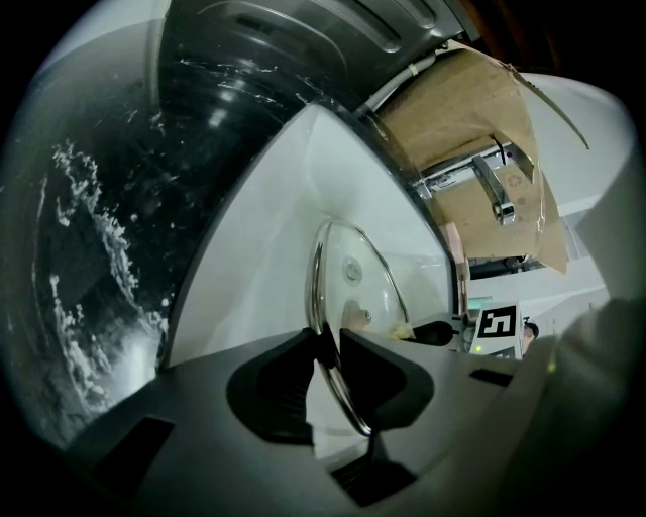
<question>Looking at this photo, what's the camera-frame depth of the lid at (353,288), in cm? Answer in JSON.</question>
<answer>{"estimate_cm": 29.1}</answer>
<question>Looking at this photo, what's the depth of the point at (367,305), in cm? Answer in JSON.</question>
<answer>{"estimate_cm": 30.1}</answer>
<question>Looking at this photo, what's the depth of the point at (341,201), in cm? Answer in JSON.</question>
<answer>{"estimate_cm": 23.9}</answer>
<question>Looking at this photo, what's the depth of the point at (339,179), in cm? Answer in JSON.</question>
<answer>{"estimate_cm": 20.5}</answer>
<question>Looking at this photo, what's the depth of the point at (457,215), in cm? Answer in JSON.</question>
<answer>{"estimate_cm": 31.0}</answer>
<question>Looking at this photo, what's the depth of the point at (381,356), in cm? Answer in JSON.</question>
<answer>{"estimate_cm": 6.2}</answer>
